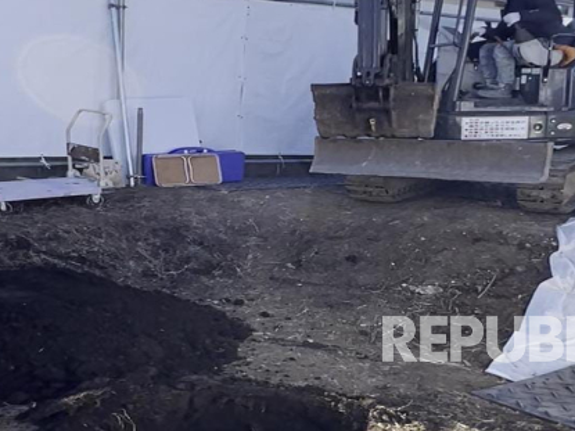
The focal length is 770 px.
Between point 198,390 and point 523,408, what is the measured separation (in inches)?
73.9

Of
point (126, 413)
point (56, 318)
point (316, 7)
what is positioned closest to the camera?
point (126, 413)

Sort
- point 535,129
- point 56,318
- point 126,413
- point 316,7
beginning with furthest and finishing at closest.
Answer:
point 316,7, point 535,129, point 56,318, point 126,413

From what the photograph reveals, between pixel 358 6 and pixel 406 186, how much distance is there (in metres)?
1.85

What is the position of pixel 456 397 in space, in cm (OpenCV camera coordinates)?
(101, 108, 467)

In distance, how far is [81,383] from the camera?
4612 mm

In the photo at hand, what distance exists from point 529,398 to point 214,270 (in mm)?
3200

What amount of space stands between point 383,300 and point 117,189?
3.61 meters

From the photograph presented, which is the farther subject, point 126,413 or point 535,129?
point 535,129

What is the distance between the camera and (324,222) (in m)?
7.52

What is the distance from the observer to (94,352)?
4.94m

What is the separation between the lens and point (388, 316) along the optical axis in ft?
19.7

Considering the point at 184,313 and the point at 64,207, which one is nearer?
the point at 184,313

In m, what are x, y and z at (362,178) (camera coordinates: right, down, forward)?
(0.75, -0.38, 7.69)

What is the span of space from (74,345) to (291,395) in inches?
56.4

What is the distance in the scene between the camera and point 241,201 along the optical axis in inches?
322

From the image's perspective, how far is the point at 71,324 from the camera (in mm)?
5185

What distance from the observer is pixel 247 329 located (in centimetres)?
577

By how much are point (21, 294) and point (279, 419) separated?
2.23m

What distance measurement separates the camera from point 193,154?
8.97 metres

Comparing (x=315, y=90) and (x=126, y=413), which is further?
(x=315, y=90)

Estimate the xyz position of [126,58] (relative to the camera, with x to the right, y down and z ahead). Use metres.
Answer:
(-1.90, -1.86, 9.04)

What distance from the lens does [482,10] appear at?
15.4 meters
